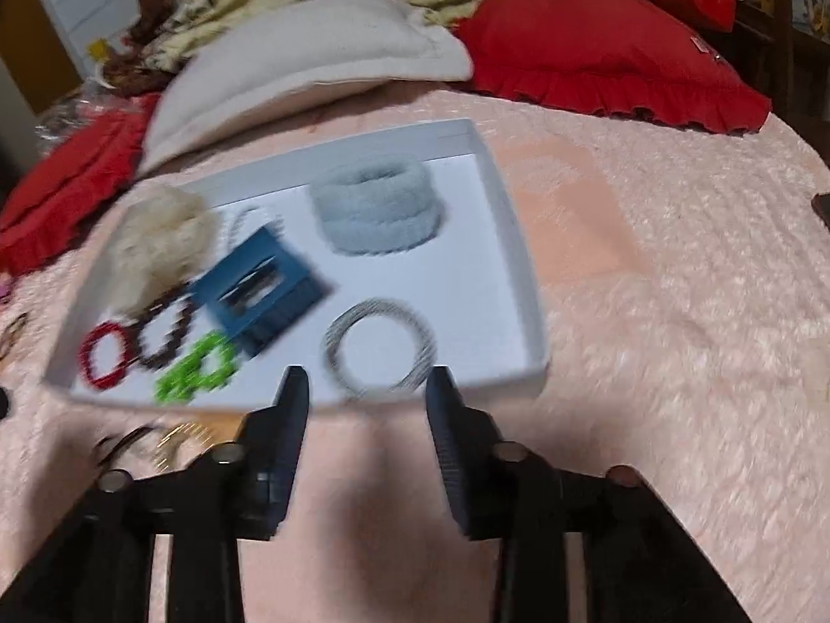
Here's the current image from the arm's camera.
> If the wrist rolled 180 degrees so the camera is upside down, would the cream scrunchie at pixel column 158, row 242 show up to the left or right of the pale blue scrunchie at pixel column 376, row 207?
Right.
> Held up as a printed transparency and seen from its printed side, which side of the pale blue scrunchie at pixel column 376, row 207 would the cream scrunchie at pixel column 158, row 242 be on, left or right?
Left.
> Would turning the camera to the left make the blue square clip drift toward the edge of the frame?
No.
